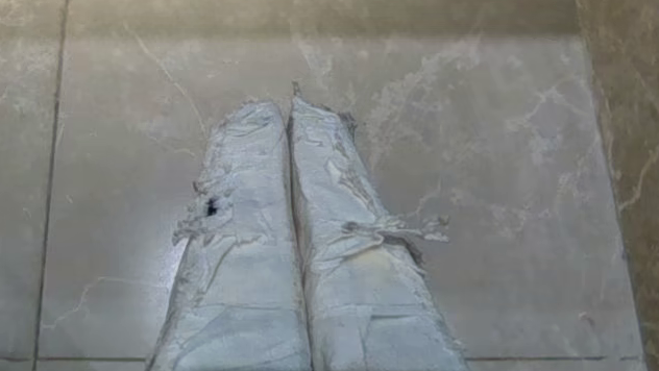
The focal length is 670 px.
Q: From where this photo was taken, how far away is the spot at (394,121)? In cm, please. A rough figure will do. Format: JSON
A: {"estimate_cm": 72}
Q: does the spot at (503,97) exceed 100 cm in distance from the camera
Format: JSON
A: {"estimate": false}
Q: Where along the depth axis is the spot at (644,291), counting from the camera? In cm, please. A rough figure will do. Format: JSON
A: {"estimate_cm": 69}
Q: If I'm looking through this camera, how far away is the spot at (552,343)? In cm, please. A rough figure will do. Format: JSON
A: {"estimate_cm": 68}
Q: what's the real distance the spot at (612,320) to the spot at (644,291)
In cm, please. A rough figure will do. Format: JSON
A: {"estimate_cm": 4}
